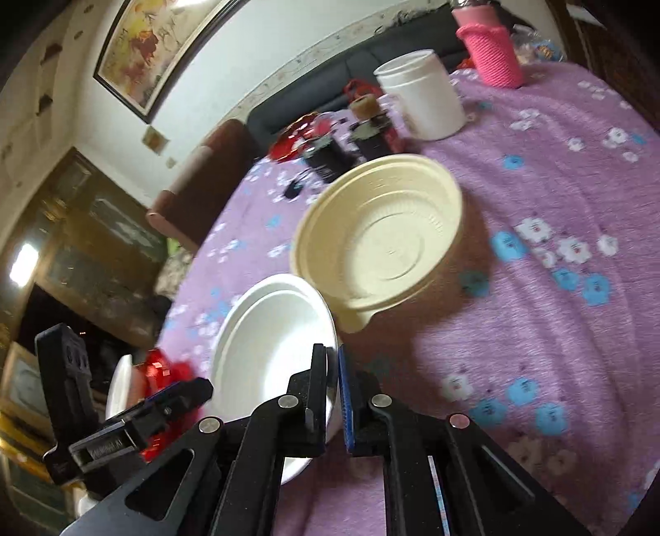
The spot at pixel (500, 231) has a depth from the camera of 0.140 m.
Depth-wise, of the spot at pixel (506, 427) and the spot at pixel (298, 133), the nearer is the spot at pixel (506, 427).
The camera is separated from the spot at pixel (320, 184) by 0.365 m.
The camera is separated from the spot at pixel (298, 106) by 1.193 m.
